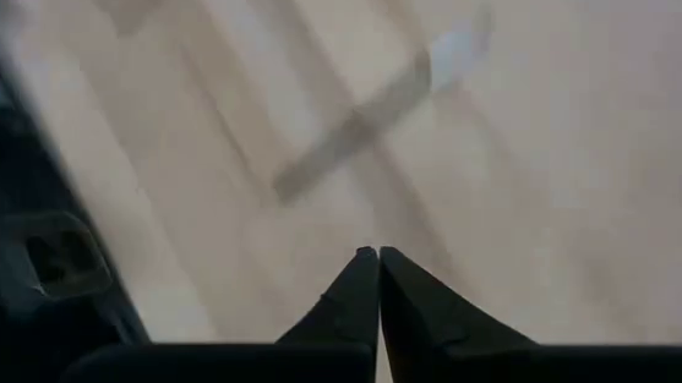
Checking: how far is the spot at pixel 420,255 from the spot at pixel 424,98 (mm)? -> 82 millimeters
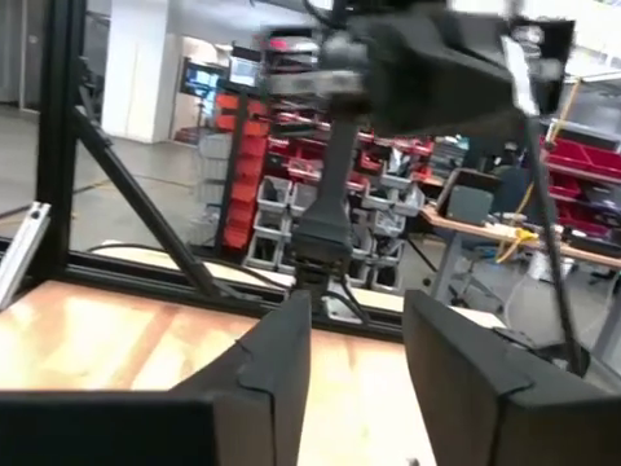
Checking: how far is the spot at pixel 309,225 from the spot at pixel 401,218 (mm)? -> 1668 millimeters
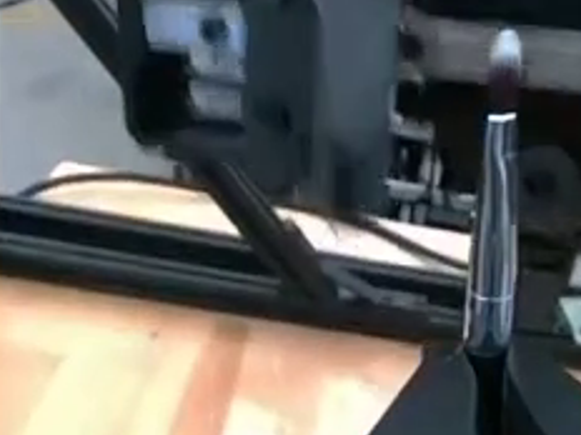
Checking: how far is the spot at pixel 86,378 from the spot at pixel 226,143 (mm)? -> 298 millimeters
